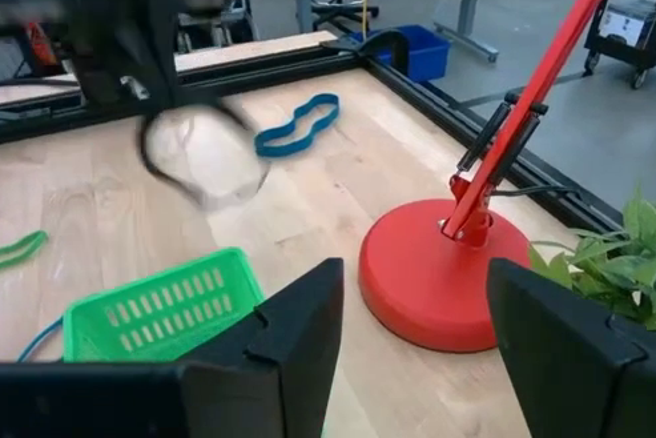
* **L/R of the green plant w.r.t. gripper:** right
* **the green plant forward distance from tips along the tool axis (millimetres):** 61
